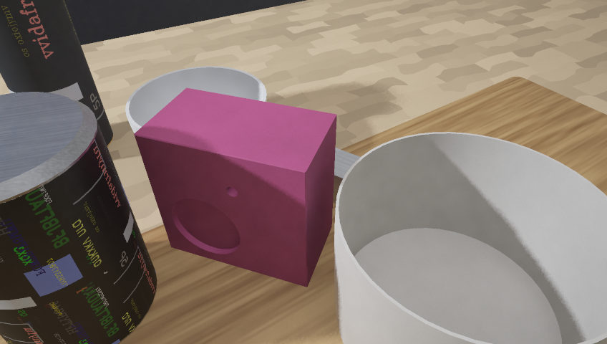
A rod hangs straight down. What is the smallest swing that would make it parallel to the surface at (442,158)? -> 1 deg
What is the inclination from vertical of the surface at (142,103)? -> 7 deg
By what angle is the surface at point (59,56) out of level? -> 90 deg
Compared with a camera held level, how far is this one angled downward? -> 40 deg
